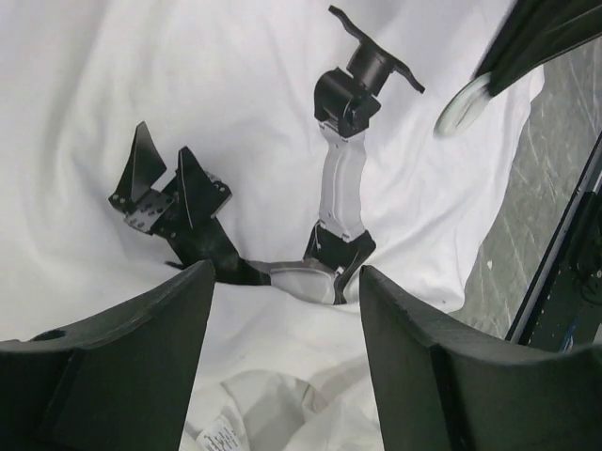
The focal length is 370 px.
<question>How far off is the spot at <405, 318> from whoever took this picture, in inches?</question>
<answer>3.5in</answer>
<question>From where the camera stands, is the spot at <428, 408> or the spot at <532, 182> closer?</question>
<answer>the spot at <428, 408></answer>
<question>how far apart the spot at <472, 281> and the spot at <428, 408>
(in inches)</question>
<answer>13.8in</answer>
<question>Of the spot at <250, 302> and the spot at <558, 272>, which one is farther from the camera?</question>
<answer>the spot at <558, 272></answer>
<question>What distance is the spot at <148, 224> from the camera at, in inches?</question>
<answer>9.5in</answer>
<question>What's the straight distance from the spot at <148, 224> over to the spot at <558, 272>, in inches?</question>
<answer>18.7in</answer>
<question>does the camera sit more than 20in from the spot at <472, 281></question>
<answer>no</answer>
